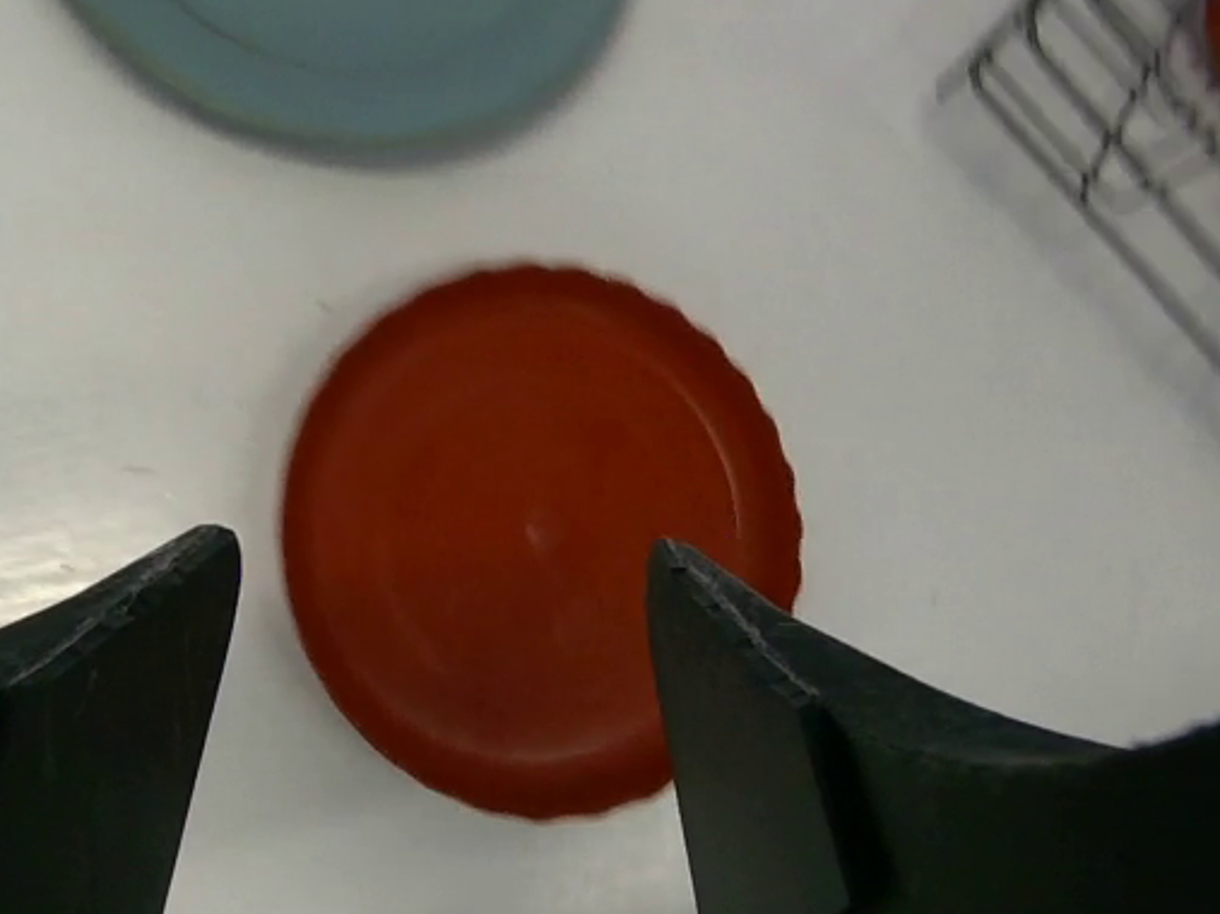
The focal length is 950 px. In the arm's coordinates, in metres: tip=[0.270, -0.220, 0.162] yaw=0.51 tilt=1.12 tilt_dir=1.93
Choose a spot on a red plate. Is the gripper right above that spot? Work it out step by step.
Red plate: pixel (530, 424)
Spot straight below the gripper: (316, 604)
Gap right in the image: about 0.068 m
Gap up in the image: about 0.060 m
Image right, in the arm's axes = (cos(yaw), sin(yaw)) = (cos(0.51), sin(0.51)) = (0.873, 0.488)
Image up, in the arm's axes = (-sin(yaw), cos(yaw)) = (-0.488, 0.873)
Move = gap right * image right + gap up * image up = 0.068 * (0.873, 0.488) + 0.060 * (-0.488, 0.873) = (0.030, 0.086) m
New position = tip + move = (0.270, -0.220) + (0.030, 0.086) = (0.300, -0.134) m
Length of the move = sqrt(0.030^2 + 0.086^2) = 0.091 m
Lined up (within 0.02 m)? 0.091 >= 0.02, so no
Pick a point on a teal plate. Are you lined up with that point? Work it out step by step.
Teal plate: pixel (316, 3)
Spot straight below the gripper: (316, 604)
Gap right in the image: about -0.009 m
Gap up in the image: about 0.195 m
Image right, in the arm's axes = (cos(yaw), sin(yaw)) = (cos(0.51), sin(0.51)) = (0.873, 0.488)
Image up, in the arm's axes = (-sin(yaw), cos(yaw)) = (-0.488, 0.873)
Move = gap right * image right + gap up * image up = -0.009 * (0.873, 0.488) + 0.195 * (-0.488, 0.873) = (-0.103, 0.166) m
New position = tip + move = (0.270, -0.220) + (-0.103, 0.166) = (0.167, -0.054) m
Length of the move = sqrt((-0.103)^2 + 0.166^2) = 0.195 m
Lined up (within 0.02 m)? 0.195 >= 0.02, so no
